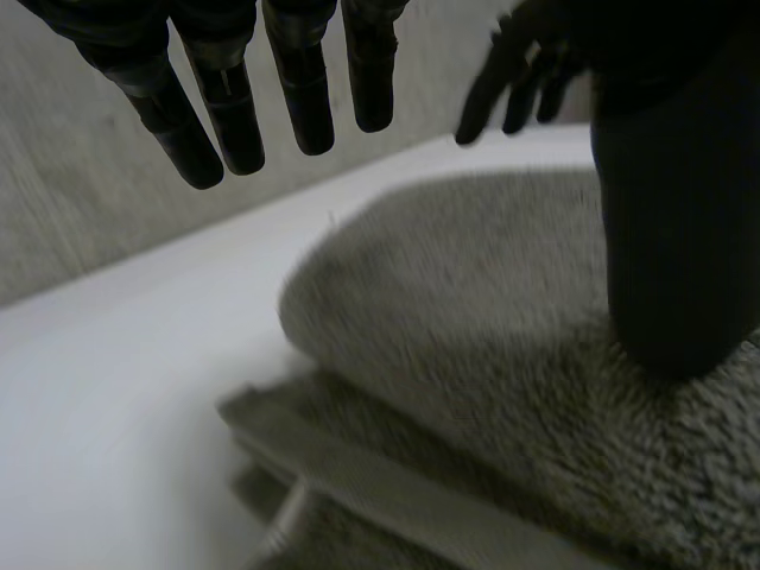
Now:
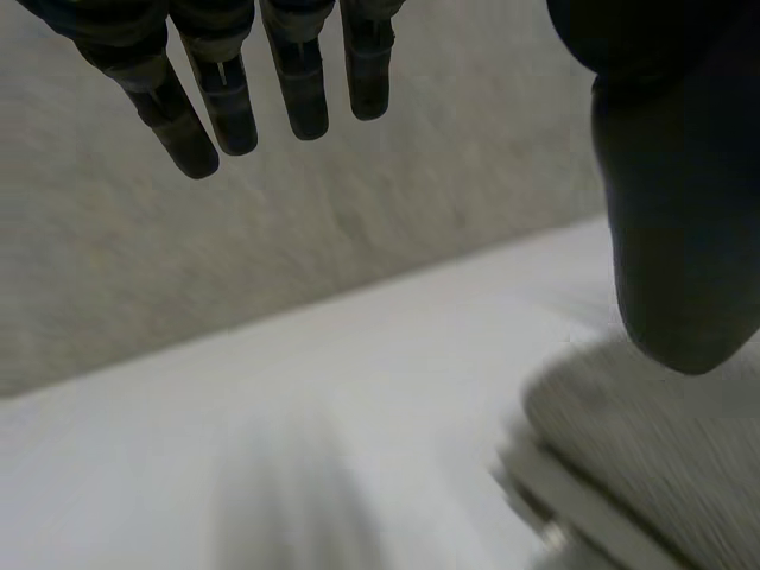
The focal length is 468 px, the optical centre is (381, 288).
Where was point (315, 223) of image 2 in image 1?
[6, 184]
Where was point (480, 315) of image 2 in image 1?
[253, 269]
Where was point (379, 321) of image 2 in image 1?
[122, 301]
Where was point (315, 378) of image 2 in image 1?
[5, 394]
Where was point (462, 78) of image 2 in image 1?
out of view
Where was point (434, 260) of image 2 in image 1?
[202, 222]
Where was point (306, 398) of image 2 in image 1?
out of view
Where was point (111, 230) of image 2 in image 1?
out of view
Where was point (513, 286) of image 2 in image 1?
[295, 233]
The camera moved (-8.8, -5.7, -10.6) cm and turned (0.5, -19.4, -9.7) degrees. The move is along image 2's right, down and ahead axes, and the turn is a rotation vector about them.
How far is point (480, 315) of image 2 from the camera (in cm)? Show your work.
Same point in image 1: (253, 269)
Lens distortion: small
Without the rotation = (253, 269) rotated by (-0.5, 19.4, 9.7) degrees = (418, 266)
Parallax in x = 418 - 480 = -62 px
Pixels from centre = 418 - 381 = 37 px
Depth = (focal length * move right - pixels from centre * move ahead) / parallax = (468 * (-8.8) - 37 * (-10.6)) / (-62) = (-4118.4 - (-392.2)) / (-62) = -3726.2 / (-62) = 60.1 cm
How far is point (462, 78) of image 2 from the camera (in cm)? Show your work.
Same point in image 1: out of view, so can't triangulate
Depth by eye ~ 69.4 cm
